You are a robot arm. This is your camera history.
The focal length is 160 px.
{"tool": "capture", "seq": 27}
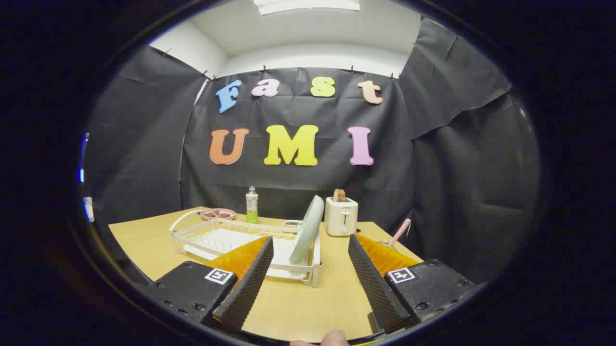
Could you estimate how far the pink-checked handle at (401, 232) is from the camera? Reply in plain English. The depth is 28.4 cm.
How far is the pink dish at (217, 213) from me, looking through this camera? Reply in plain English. It's 71.0 cm away.
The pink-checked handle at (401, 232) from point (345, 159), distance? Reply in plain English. Around 74.9 cm.
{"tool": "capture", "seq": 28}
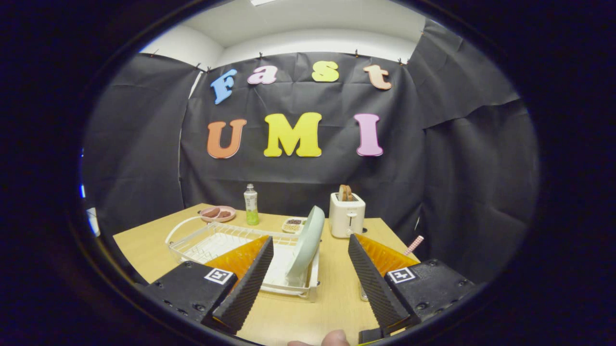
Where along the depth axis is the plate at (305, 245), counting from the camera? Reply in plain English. About 23.7 cm from the camera.
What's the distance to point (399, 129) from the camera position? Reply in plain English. Around 86.0 cm.
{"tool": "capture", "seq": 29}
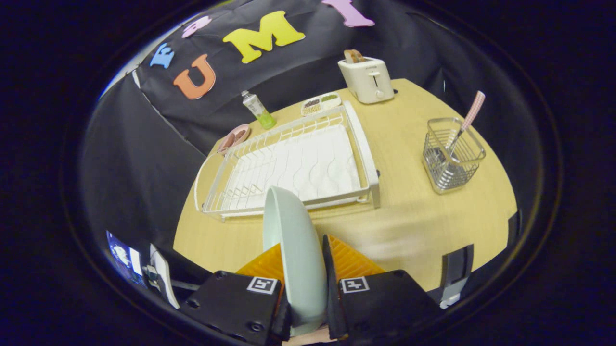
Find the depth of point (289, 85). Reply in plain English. Its depth is about 64.1 cm.
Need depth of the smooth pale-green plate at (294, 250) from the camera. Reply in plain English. 8.3 cm, roughly.
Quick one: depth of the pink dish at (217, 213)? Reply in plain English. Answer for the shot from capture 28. 69.4 cm from the camera.
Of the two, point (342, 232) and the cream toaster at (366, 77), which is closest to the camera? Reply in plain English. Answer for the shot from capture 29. It's point (342, 232).
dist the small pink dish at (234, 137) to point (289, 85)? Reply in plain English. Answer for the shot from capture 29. It comes to 41.7 cm.
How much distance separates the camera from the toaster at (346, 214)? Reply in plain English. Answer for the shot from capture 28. 54.4 cm.
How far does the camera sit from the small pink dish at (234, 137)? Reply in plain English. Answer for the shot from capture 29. The depth is 69.8 cm.
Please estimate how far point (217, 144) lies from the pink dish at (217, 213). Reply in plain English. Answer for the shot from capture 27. They're about 56.6 cm apart.
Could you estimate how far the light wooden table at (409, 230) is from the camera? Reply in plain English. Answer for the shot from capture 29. Roughly 18.2 cm.
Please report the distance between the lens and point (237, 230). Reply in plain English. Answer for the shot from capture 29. It's 32.3 cm away.
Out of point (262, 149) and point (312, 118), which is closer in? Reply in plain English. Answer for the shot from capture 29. Point (312, 118) is closer to the camera.
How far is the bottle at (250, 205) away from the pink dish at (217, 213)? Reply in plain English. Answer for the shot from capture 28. About 24.6 cm apart.
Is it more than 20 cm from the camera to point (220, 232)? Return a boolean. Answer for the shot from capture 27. True
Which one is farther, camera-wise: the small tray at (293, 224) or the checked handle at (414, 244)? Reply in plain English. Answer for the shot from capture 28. The small tray is the farther one.
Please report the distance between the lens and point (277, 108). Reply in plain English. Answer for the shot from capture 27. That's 99.0 cm.
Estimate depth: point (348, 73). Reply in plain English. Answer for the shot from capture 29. I'd say 39.4 cm.
